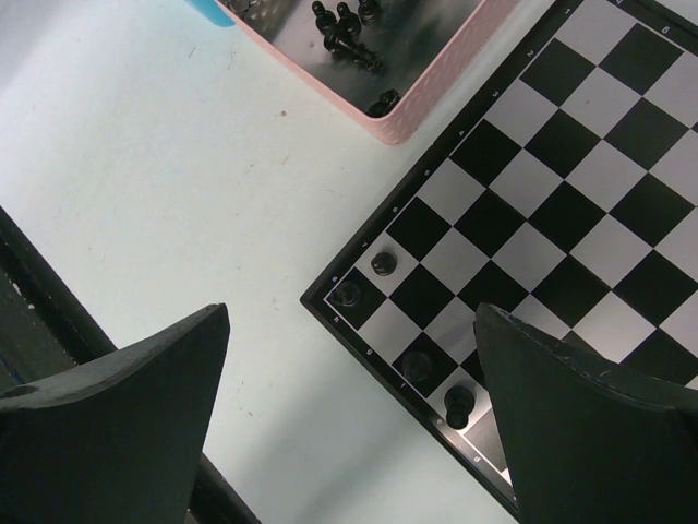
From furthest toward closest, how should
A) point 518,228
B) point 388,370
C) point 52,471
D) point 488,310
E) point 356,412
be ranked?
point 356,412 > point 388,370 > point 518,228 > point 488,310 > point 52,471

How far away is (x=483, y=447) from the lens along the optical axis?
26.7 centimetres

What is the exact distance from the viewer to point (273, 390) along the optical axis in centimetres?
32.6

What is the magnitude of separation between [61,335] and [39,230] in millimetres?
101

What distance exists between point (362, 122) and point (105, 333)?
0.292 metres

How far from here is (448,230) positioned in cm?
27.6

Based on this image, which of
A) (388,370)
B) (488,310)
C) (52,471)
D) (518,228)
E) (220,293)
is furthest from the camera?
(220,293)

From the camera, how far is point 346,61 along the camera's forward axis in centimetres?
31.2

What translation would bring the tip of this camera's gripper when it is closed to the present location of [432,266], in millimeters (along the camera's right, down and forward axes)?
(52, -15, 129)

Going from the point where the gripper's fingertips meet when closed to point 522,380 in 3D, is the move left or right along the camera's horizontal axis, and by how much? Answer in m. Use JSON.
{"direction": "right", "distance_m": 0.044}

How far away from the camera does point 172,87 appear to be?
1.181 feet

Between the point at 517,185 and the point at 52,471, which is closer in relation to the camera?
the point at 52,471

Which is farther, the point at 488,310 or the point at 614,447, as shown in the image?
the point at 488,310

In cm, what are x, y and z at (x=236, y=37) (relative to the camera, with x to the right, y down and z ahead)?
(-9.6, -18.5, 34.4)

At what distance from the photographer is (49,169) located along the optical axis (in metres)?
0.398

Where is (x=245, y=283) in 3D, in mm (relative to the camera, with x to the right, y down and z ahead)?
(-85, 15, 335)

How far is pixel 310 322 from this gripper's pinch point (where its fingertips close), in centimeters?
17.4

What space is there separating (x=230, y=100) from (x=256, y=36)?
62mm

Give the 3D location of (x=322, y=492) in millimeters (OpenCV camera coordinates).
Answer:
(-23, 169, 313)

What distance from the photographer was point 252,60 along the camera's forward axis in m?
0.339

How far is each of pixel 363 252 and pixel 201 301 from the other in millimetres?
147

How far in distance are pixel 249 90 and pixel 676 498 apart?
1.156ft

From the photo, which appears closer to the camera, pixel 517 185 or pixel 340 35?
pixel 517 185

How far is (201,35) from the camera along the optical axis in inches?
13.91

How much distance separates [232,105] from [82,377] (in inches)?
11.92

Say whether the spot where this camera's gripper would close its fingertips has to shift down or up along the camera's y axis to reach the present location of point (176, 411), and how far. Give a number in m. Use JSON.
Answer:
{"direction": "down", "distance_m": 0.020}

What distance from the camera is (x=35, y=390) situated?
7.6cm
